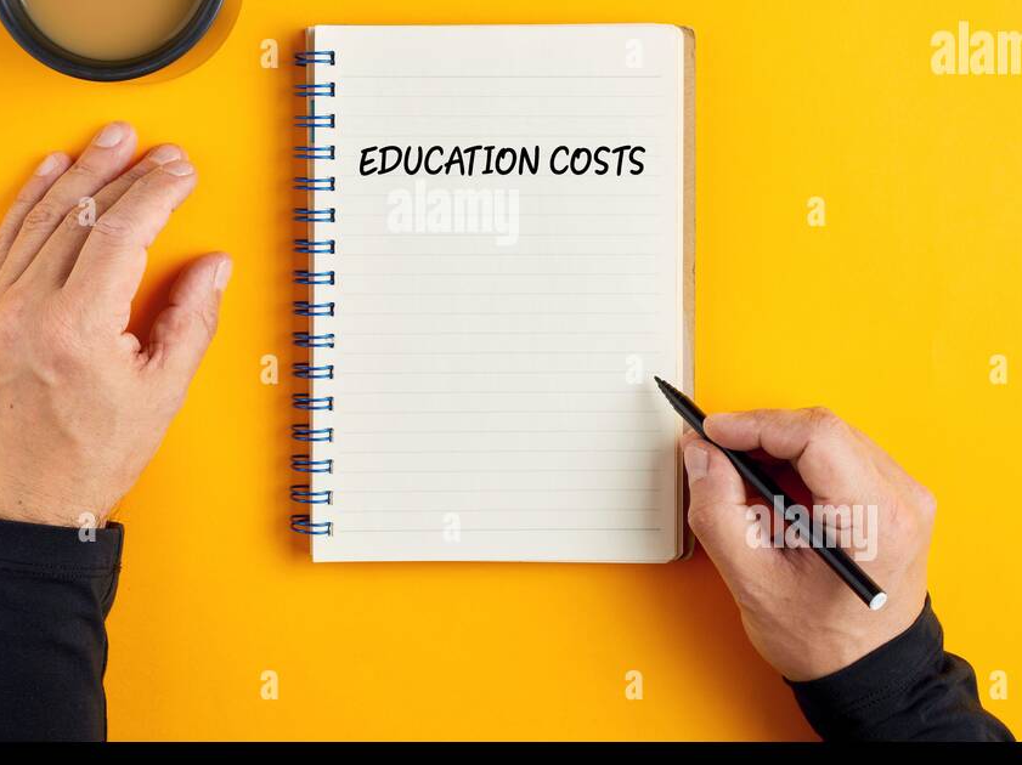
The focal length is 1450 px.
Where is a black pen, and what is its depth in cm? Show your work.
Position in the image: (779, 502)
Opposite edges: (658, 380), (884, 604)
Span in the image = sqrt((884 - 658)^2 + (604 - 380)^2) = 318 px
Real span ≈ 12.2 cm
Distance from the camera = focal length * real span / span in the image = 1450 * 12.2 / 318 = 55.6 cm
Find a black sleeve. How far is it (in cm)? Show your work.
Position in the image: (16, 630)
Opposite edges: (4, 740), (27, 523)
Span in the image = sqrt((27 - 4)^2 + (740 - 523)^2) = 218 px
Real span ≈ 8.1 cm
Distance from the camera = focal length * real span / span in the image = 1450 * 8.1 / 218 = 53.9 cm
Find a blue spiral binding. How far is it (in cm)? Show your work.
Position in the image: (304, 302)
Opposite edges: (309, 534), (317, 51)
Span in the image = sqrt((317 - 309)^2 + (534 - 51)^2) = 483 px
Real span ≈ 19.5 cm
Distance from the camera = focal length * real span / span in the image = 1450 * 19.5 / 483 = 58.5 cm
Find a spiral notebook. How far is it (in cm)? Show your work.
Position in the image: (490, 289)
Opposite edges: (480, 555), (504, 29)
Span in the image = sqrt((504 - 480)^2 + (555 - 29)^2) = 527 px
Real span ≈ 21.3 cm
Distance from the camera = focal length * real span / span in the image = 1450 * 21.3 / 527 = 58.6 cm
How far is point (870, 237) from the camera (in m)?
0.596
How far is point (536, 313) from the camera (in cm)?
58.6
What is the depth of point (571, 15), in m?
0.592
